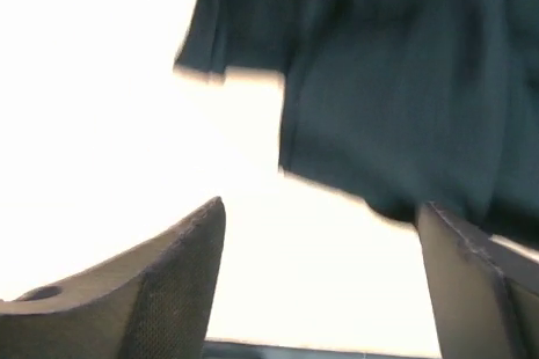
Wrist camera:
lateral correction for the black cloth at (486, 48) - 0.076 metres right
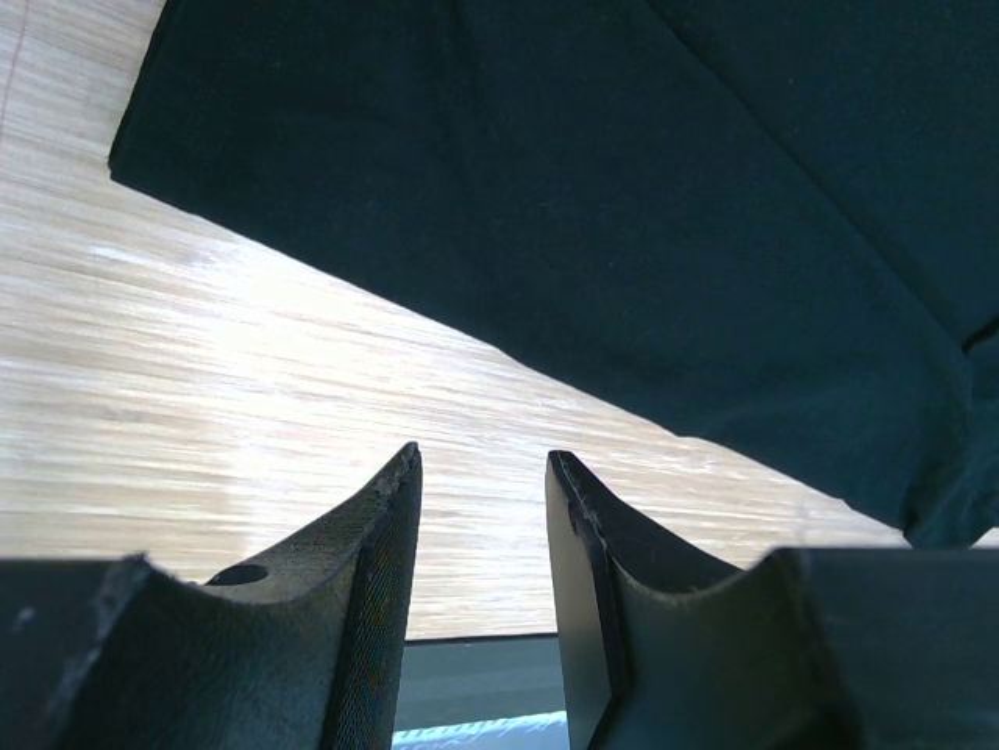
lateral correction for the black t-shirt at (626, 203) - 0.052 metres right
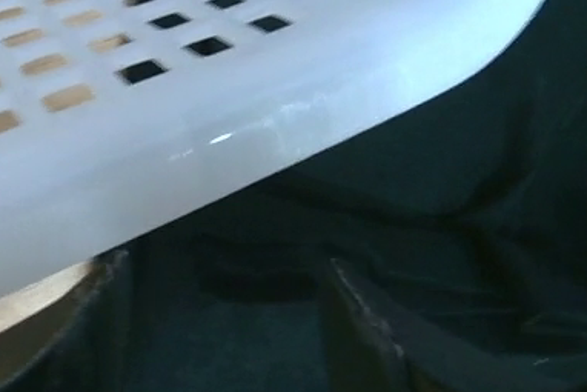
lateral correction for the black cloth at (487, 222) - 0.102 metres right
